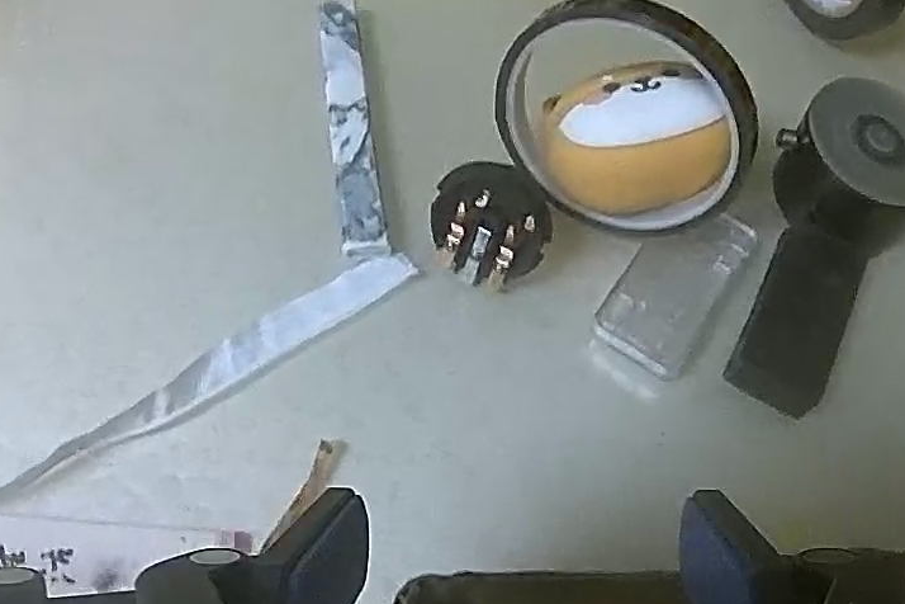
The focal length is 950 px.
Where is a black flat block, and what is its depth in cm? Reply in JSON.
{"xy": [795, 329], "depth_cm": 31.1}
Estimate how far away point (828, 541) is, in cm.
29.4
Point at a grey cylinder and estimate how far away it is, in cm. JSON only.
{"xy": [871, 164], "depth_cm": 32.0}
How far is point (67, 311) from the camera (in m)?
0.289
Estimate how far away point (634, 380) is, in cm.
31.0
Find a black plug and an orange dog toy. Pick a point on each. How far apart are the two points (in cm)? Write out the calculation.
Black plug: at (491, 223), depth ≈ 30.2 cm
Orange dog toy: at (630, 138), depth ≈ 29.9 cm
Offset across the image ≈ 5.2 cm
Depth offset = 30.2 − 29.9 = 0.3 cm
Total distance = √(offset across the image² + depth offset²) = √(5.2² + 0.3²) = 5.2 cm
